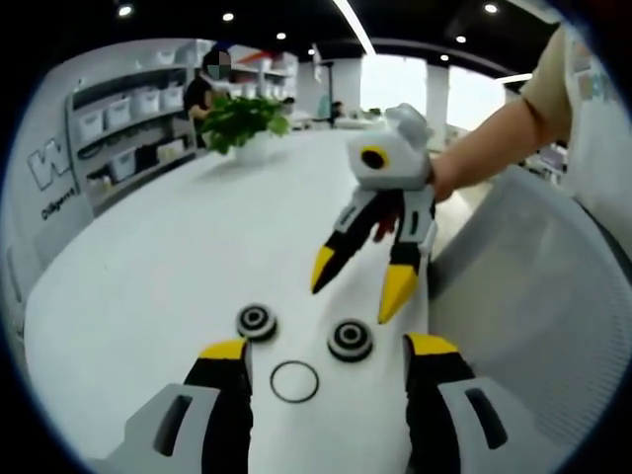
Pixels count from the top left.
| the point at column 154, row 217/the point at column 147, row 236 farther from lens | point at column 154, row 217 |
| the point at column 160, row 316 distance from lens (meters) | 0.203 |
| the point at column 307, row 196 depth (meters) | 0.474 |
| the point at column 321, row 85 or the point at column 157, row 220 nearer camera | point at column 157, row 220 |
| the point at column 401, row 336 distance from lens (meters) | 0.194 |
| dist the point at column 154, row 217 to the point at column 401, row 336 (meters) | 0.619 |
